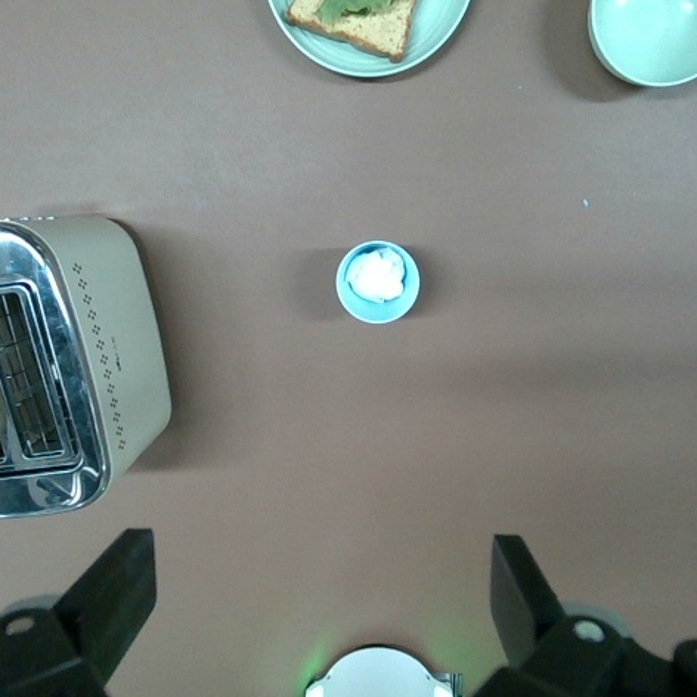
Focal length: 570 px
In the wrist camera view, aligning the jaws with the toaster at (49,299) takes a move of 23 cm left and 8 cm up.
The gripper is lined up with the light-blue cup at (366,312) once it moves 2 cm right and 6 cm up.
Projected onto the approach axis, the distance from the fingertips to the toaster at (49,299) comes to 29 cm.
